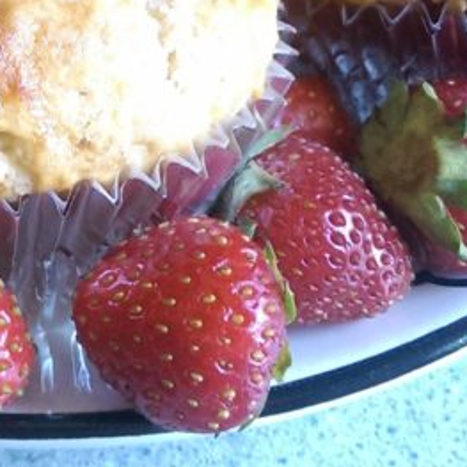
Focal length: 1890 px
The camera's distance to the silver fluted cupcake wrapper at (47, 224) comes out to 25 cm.
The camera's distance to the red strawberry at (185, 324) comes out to 24 cm.
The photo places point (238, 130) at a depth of 26 cm.
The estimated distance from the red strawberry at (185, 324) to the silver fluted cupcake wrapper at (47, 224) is 3 cm.
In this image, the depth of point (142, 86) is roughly 25 cm.
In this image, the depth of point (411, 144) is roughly 26 cm.
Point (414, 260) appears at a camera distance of 26 cm.
